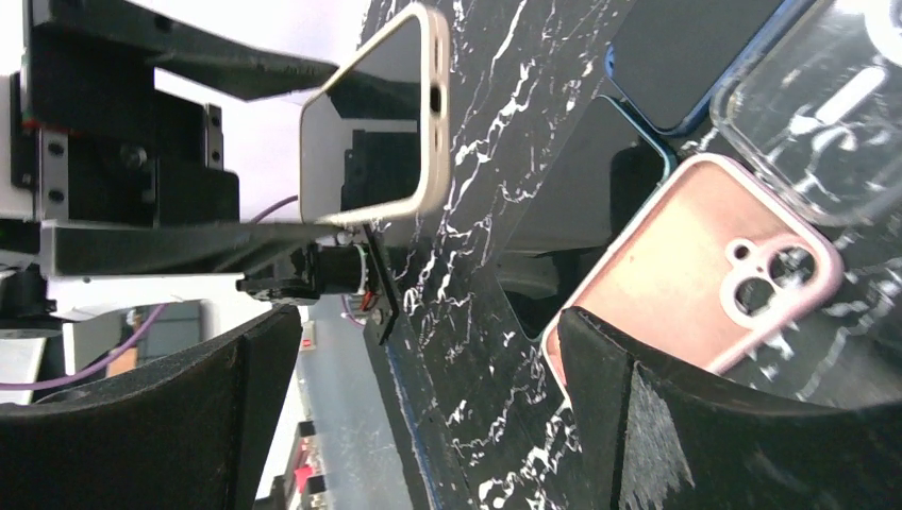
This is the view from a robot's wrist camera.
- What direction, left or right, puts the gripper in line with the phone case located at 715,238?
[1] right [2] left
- [1] right
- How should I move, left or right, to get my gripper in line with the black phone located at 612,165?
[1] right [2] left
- [1] right
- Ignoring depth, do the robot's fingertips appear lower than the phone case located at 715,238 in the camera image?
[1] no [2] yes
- [2] yes
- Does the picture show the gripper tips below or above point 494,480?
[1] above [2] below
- [1] above
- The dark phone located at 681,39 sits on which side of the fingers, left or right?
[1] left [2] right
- [2] right
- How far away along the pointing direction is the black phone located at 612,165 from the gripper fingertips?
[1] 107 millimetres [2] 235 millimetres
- [1] 107 millimetres
